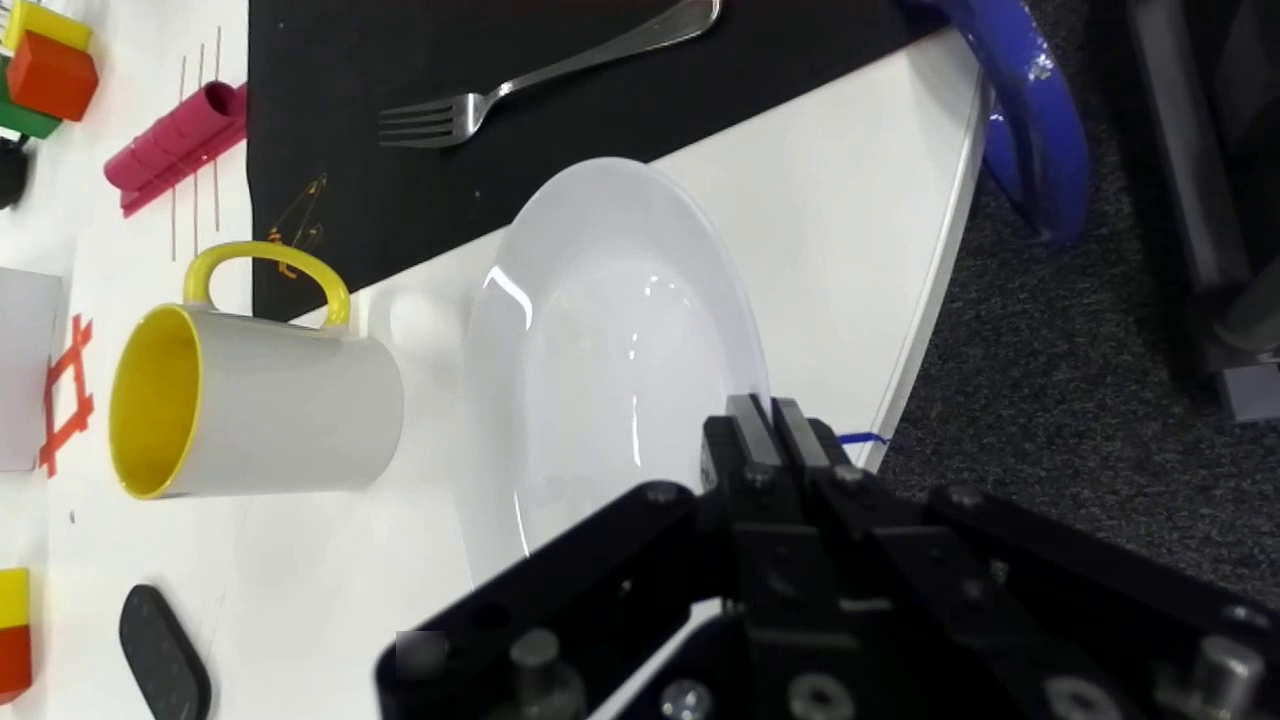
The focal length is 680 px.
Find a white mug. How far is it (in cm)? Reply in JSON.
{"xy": [291, 409], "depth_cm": 29.3}
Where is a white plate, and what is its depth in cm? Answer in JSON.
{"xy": [600, 320], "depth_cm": 25.0}
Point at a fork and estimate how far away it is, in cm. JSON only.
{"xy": [589, 60], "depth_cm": 29.6}
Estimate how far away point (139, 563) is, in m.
0.475
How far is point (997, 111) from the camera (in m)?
0.230
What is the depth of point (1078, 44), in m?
0.866
